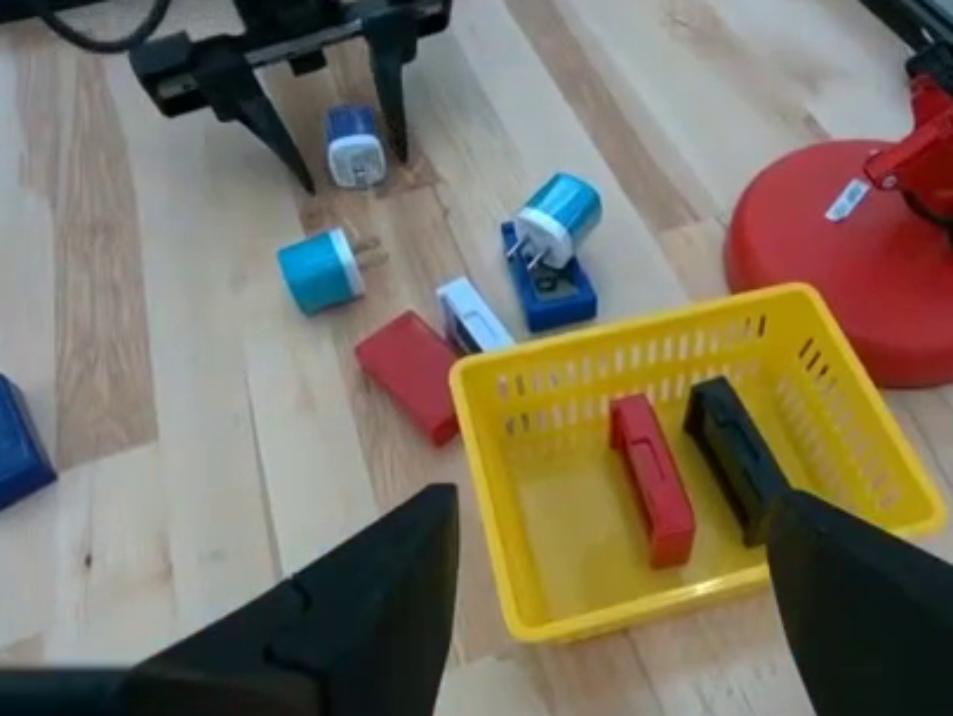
Q: Is the yellow tray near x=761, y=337 less than 14 centimetres away from the gripper tips or not?
A: no
Q: So is the red block near x=641, y=443 left of the fingers, or right of them?
A: right
Q: How far must you still advance to be level with the red block near x=641, y=443?
A: about 17.9 centimetres
